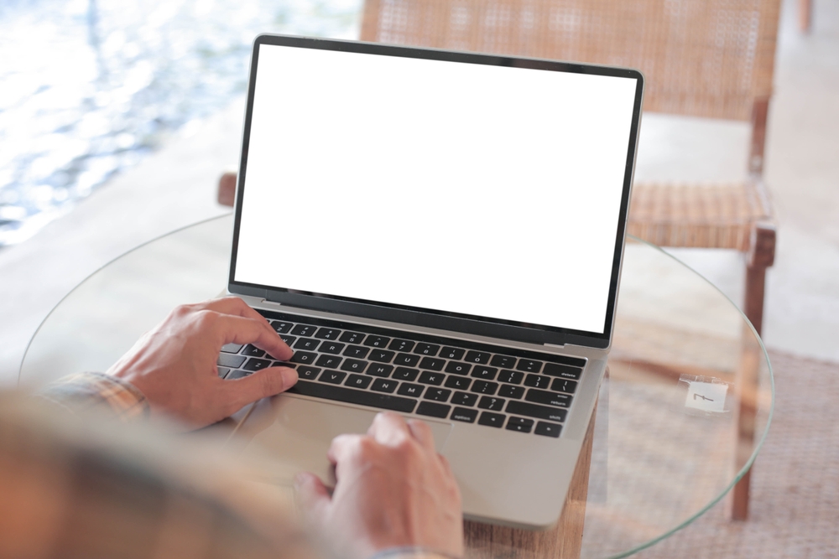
**Question:** Let me know whether the laptop exceeds 20 centimeters in width.
**Answer:** Yes

**Question:** How long is the laptop keyboard at its longest point in centimetres? Just the number.
**Answer:** 26.6

**Question:** Identify whichever of the laptop keyboard and the shirt cuff near x=97, y=395 lies farther from the camera.
**Answer:** laptop keyboard

**Question:** What is the depth value of the laptop screen bezel in centimetres? Just the number.
**Answer:** 91.8

**Question:** What's the length of the vector from the keyboard key near x=354, y=395 to the shirt cuff near x=97, y=395 in centimetres? Just the number.
**Answer:** 18.9

**Question:** What's the physical length of the keyboard key near x=354, y=395 in centimetres? Just the number.
**Answer:** 10.4

